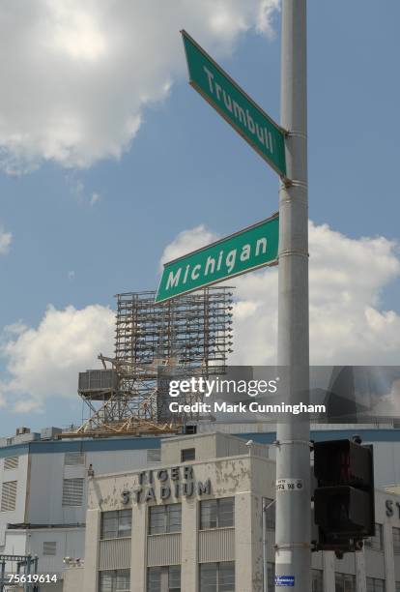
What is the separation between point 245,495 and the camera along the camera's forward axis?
4716cm

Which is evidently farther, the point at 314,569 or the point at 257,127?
the point at 314,569

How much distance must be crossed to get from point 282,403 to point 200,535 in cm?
4306

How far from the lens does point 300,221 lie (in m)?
7.62

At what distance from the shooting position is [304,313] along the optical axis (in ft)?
24.1

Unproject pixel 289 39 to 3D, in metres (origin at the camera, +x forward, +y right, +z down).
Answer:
(7.79, 0.78, -2.24)

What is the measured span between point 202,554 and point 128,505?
600cm

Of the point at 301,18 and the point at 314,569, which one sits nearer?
the point at 301,18

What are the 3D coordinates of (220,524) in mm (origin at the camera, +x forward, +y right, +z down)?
(48000, 1115, 12270)

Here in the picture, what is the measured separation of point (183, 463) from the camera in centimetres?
5066

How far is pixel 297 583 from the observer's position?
6801 millimetres

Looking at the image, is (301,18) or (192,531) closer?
(301,18)

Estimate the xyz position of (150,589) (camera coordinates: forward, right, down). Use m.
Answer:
(50.09, -2.79, 16.43)

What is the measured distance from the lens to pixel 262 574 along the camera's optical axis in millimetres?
45750

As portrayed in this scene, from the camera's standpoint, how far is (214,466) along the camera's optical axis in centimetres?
4912

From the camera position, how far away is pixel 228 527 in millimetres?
47656

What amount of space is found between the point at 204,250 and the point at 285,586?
3.18 m

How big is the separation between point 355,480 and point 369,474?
9.2 inches

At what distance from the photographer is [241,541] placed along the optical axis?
153ft

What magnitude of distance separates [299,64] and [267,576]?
41210 mm

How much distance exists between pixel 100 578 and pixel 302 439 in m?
48.5
